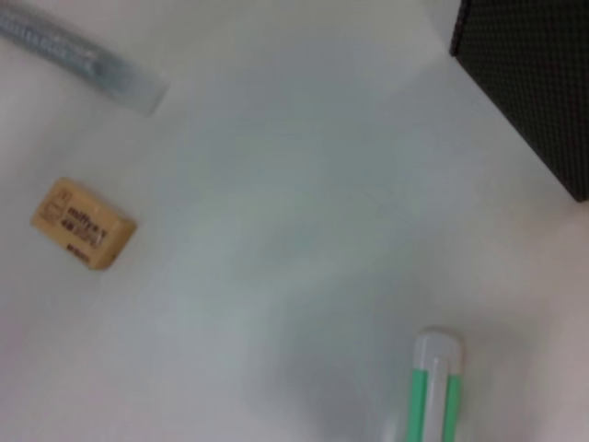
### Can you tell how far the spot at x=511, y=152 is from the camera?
Its depth is about 7.7 in.

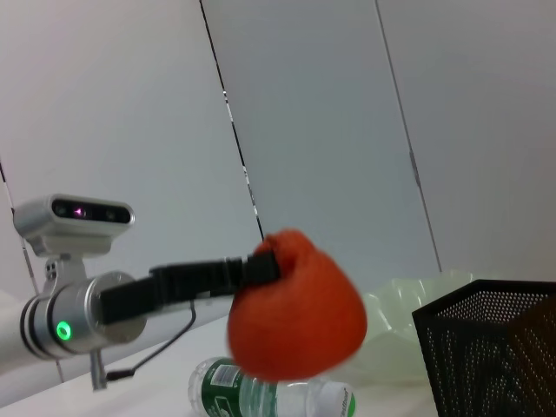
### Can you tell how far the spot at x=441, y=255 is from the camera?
Its depth is about 27.9 in.

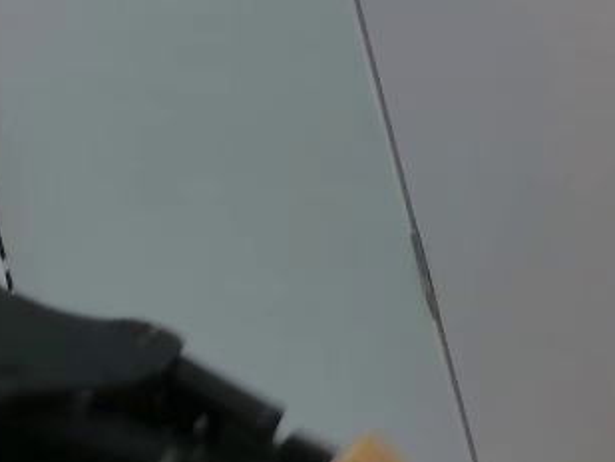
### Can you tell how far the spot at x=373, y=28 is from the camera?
Its depth is about 25.8 in.

